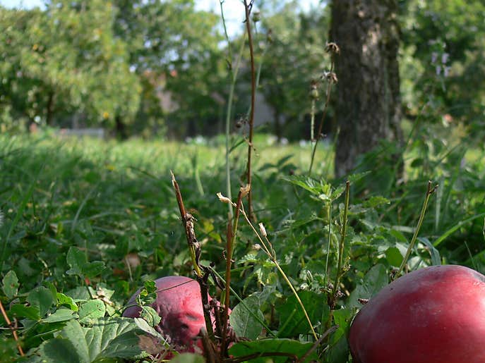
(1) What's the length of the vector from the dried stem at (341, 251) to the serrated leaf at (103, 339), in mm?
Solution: Estimated: 136 mm.
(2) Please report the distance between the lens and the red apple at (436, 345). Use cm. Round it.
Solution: Depth: 41 cm.
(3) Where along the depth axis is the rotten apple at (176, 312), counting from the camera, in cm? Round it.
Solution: 49 cm, roughly.
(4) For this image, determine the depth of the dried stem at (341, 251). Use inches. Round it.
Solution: About 19 in.
